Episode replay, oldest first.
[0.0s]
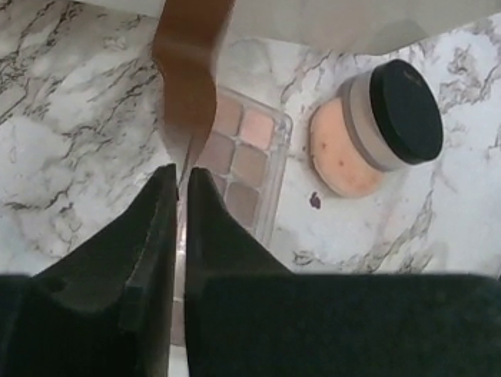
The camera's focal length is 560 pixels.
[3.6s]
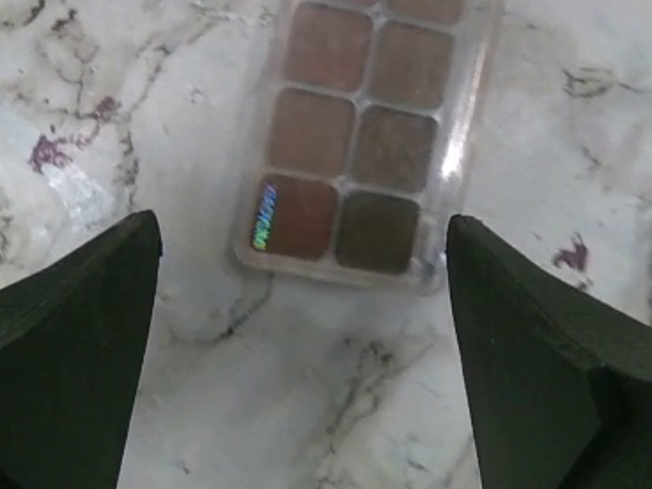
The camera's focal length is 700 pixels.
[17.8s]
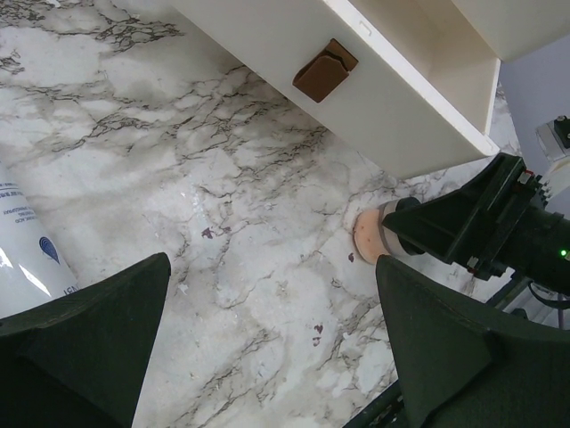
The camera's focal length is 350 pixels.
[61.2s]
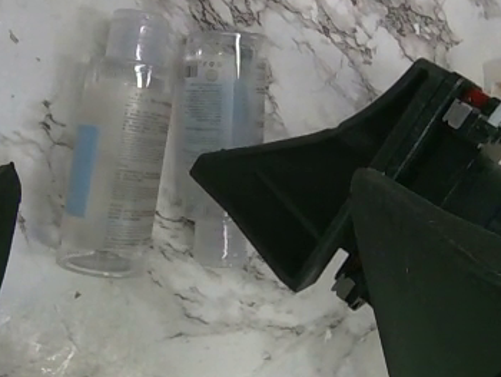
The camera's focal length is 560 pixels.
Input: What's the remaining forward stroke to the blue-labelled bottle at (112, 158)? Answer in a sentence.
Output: In the gripper's forward direction, the gap from the tips to the blue-labelled bottle at (112, 158) measures 57 mm.
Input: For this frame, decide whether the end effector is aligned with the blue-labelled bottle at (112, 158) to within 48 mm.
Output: no
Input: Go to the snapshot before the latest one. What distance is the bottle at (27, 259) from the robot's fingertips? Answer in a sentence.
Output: Measured from the fingertips, the bottle at (27, 259) is 135 mm away.
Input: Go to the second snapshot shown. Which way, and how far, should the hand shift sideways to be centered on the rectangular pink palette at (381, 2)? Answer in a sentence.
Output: The sideways correction needed to align the end effector with the rectangular pink palette at (381, 2) is 19 mm to the right.
